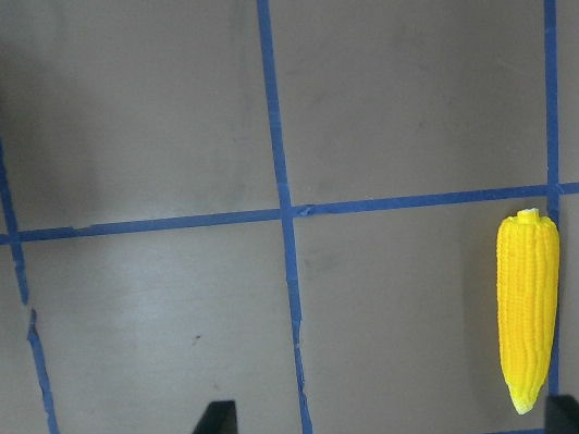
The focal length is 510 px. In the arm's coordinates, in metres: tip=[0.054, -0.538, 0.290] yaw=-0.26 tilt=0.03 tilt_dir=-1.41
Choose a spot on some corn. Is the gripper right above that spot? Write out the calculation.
Corn: pixel (528, 236)
Spot straight below the gripper: (362, 249)
Offset right in the picture ≈ 0.134 m
Offset up in the picture ≈ 0.014 m
Picture right, in the arm's axes = (cos(yaw), sin(yaw)) = (cos(-0.26), sin(-0.26)) = (0.966, -0.257)
Picture up, in the arm's axes = (-sin(yaw), cos(yaw)) = (0.257, 0.966)
Move = offset right × picture right + offset up × picture up = 0.134 × (0.966, -0.257) + 0.014 × (0.257, 0.966) = (0.133, -0.021) m
New position = tip + move = (0.054, -0.538) + (0.133, -0.021) = (0.187, -0.559) m
Length of the move = √(0.133² + (-0.021)²) = 0.135 m
Lined up (within 0.02 m)? 0.135 ≥ 0.02, so no
